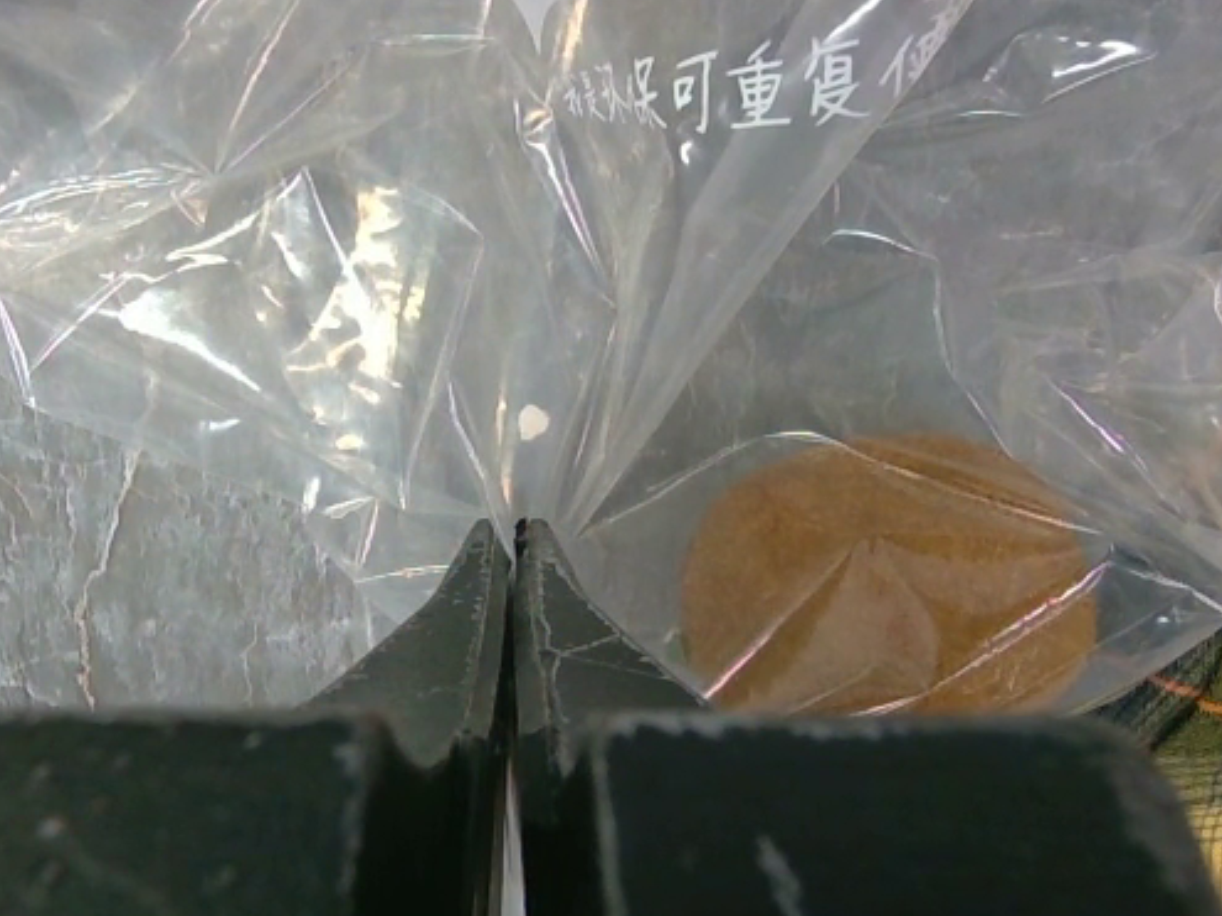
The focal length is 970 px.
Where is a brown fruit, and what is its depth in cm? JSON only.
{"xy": [904, 574], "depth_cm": 16.8}
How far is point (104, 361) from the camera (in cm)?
19.1
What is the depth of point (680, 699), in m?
0.081
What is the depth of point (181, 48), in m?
0.178
